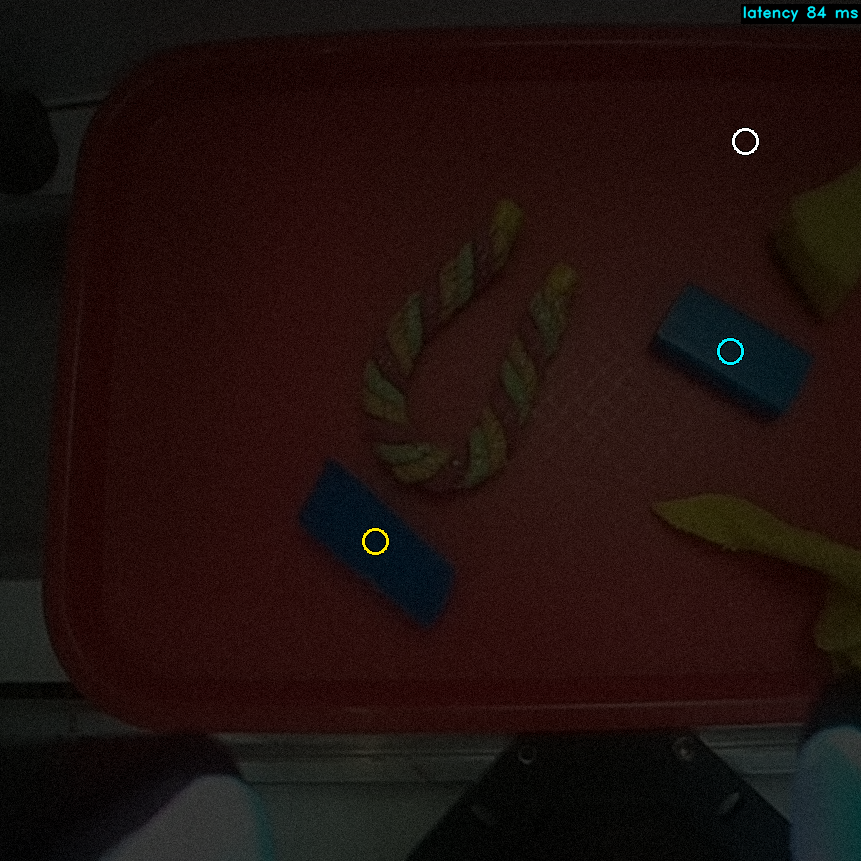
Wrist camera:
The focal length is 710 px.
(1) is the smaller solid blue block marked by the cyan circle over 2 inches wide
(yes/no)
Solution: No.
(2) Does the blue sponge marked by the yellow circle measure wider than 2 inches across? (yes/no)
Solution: No.
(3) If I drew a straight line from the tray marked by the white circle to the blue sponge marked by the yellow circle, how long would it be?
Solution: The distance separating the tray marked by the white circle and the blue sponge marked by the yellow circle is roughly 9 inches.
